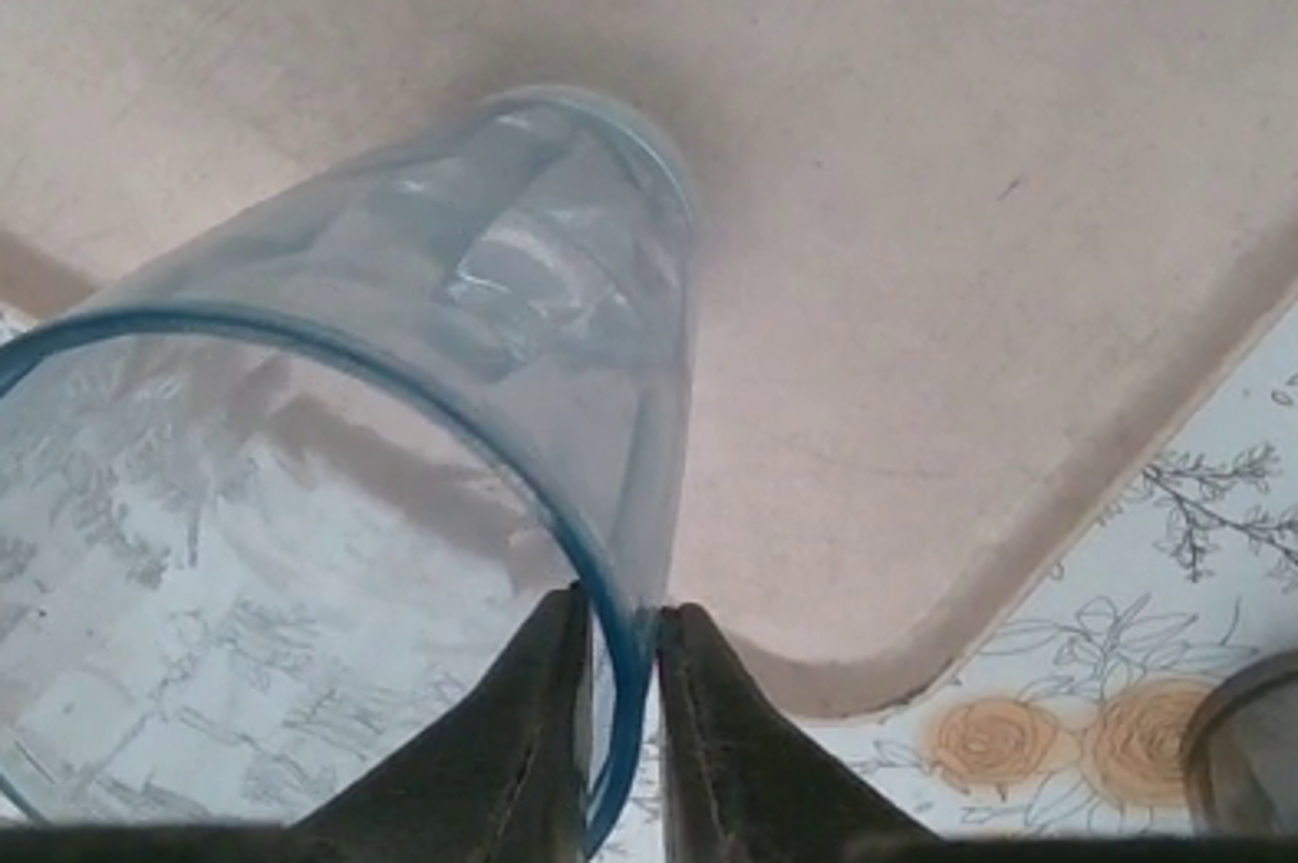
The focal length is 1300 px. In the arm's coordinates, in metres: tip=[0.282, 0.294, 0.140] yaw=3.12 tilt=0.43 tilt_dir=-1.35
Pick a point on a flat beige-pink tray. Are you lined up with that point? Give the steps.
Flat beige-pink tray: pixel (894, 70)
Where the gripper would land: (623, 625)
Offset right in the image ≈ 0.034 m
Offset up in the image ≈ 0.043 m
Image right, in the arm's axes = (cos(yaw), sin(yaw)) = (cos(3.12), sin(3.12)) = (-1.000, 0.022)
Image up, in the arm's axes = (-sin(yaw), cos(yaw)) = (-0.022, -1.000)
Move = offset right × image right + offset up × image up = 0.034 × (-1.000, 0.022) + 0.043 × (-0.022, -1.000) = (-0.035, -0.042) m
Goal = tip + move = (0.282, 0.294) + (-0.035, -0.042) = (0.247, 0.252) m
Distance to move = √((-0.035)² + (-0.042)²) = 0.055 m
Lined up (within 0.02 m)? 0.055 ≥ 0.02, so no
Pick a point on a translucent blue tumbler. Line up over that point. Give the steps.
Translucent blue tumbler: pixel (288, 564)
Where the gripper would land: (623, 625)
Offset right in the image ≈ -0.050 m
Offset up in the image ≈ -0.009 m (measured parallel to the ground, though from here the point appears above the landing spot)
Image right, in the arm's axes = (cos(yaw), sin(yaw)) = (cos(3.12), sin(3.12)) = (-1.000, 0.022)
Image up, in the arm's axes = (-sin(yaw), cos(yaw)) = (-0.022, -1.000)
Move = offset right × image right + offset up × image up = -0.050 × (-1.000, 0.022) + (-0.009) × (-0.022, -1.000) = (0.050, 0.008) m
Goal = tip + move = (0.282, 0.294) + (0.050, 0.008) = (0.332, 0.302) m
Distance to move = √(0.050² + 0.008²) = 0.051 m
Lined up before the move (within 0.02 m)? 0.051 ≥ 0.02, so no
